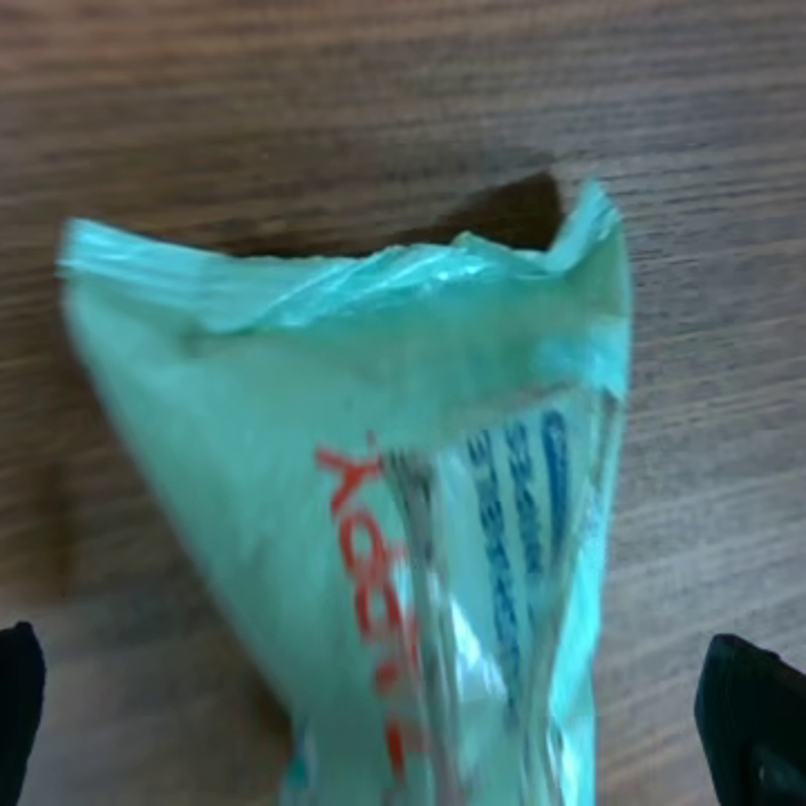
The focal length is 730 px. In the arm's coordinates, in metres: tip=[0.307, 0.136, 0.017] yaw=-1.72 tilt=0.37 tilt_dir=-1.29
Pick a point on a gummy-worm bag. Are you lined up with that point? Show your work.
Gummy-worm bag: at (363, 404)
Where the gripper would land: (368, 666)
Offset right in the image ≈ 0.000 m
Offset up in the image ≈ 0.035 m
Image right, in the arm's axes = (cos(yaw), sin(yaw)) = (cos(-1.72), sin(-1.72)) = (-0.149, -0.989)
Image up, in the arm's axes = (-sin(yaw), cos(yaw)) = (0.989, -0.149)
Move = offset right × image right + offset up × image up = 0.000 × (-0.149, -0.989) + 0.035 × (0.989, -0.149) = (0.035, -0.005) m
Target = tip + move = (0.307, 0.136) + (0.035, -0.005) = (0.342, 0.131) m
Distance to move = √(0.035² + (-0.005)²) = 0.035 m
Lined up (within 0.02 m)? 0.035 ≥ 0.02, so no
